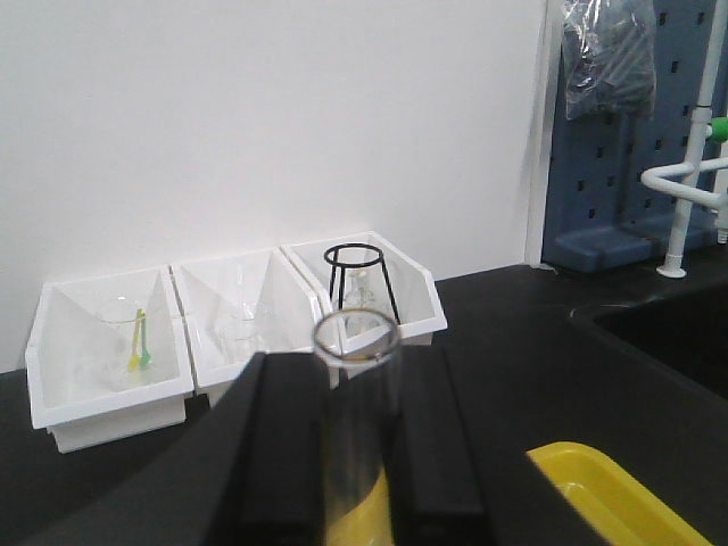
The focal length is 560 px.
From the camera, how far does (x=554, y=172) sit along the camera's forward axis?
989 mm

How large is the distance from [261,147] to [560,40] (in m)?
0.51

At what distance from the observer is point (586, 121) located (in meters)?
0.97

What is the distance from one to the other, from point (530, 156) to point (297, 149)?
428 millimetres

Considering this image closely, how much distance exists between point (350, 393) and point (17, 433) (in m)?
0.69

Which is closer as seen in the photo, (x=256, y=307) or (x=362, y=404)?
(x=362, y=404)

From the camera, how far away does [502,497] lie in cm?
7.3

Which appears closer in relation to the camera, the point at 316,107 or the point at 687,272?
the point at 316,107

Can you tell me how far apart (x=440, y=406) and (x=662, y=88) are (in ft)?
3.66

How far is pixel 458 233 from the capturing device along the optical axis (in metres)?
0.99

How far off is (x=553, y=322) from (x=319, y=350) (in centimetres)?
80.9

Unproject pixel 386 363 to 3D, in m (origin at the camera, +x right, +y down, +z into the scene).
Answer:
(0.006, 0.020, 0.097)

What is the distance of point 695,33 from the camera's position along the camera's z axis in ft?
3.29

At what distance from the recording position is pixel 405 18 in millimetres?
822

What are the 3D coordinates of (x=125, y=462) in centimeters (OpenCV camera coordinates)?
(-23.6, 22.4, 59.1)

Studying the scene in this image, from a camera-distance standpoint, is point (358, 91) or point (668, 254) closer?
point (358, 91)

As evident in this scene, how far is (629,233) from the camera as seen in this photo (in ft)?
3.44

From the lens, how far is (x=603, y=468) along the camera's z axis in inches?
20.73

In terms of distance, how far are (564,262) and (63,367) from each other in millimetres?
806

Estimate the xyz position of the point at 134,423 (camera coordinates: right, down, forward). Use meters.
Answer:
(-0.238, 0.193, 0.621)

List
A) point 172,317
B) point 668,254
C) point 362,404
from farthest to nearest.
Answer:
point 668,254 → point 172,317 → point 362,404

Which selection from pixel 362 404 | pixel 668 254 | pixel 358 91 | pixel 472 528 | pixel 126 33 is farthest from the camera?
pixel 668 254

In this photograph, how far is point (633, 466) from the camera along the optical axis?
22.29 inches
